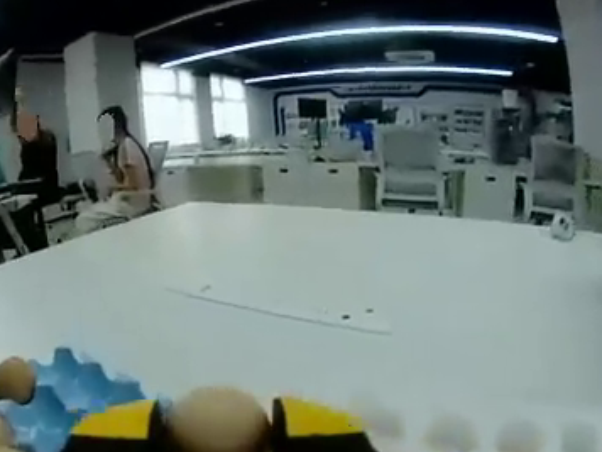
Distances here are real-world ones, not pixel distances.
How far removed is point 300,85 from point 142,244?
6176 millimetres

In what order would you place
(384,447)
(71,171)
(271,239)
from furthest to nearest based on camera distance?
1. (71,171)
2. (271,239)
3. (384,447)

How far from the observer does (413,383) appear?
0.28 meters

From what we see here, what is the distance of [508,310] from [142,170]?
89.25 inches

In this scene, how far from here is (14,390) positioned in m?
0.18

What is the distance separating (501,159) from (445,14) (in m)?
2.34

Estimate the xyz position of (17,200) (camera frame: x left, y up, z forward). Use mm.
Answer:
(1653, 168, 1609)

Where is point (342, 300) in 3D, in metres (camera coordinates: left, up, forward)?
(-0.055, -0.094, 0.447)

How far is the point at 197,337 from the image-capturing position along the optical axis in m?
0.35

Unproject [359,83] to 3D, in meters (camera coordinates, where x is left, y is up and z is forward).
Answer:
(-1.193, 2.630, 6.268)

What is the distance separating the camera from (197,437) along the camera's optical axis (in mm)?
91

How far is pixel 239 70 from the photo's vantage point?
588.9cm

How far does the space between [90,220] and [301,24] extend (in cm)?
390.8

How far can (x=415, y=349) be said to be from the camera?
13.12 inches

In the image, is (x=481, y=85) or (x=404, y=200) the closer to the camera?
(x=404, y=200)

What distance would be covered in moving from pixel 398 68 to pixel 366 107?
1.33 m

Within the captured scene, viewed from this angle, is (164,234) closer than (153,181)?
Yes

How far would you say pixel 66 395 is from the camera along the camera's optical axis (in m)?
0.20

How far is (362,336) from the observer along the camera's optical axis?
36.4 centimetres

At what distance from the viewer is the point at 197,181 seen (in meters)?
3.16

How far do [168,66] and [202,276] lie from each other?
5.80m

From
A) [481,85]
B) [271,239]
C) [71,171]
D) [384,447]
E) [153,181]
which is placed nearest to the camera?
[384,447]

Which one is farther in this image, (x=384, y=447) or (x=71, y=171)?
(x=71, y=171)
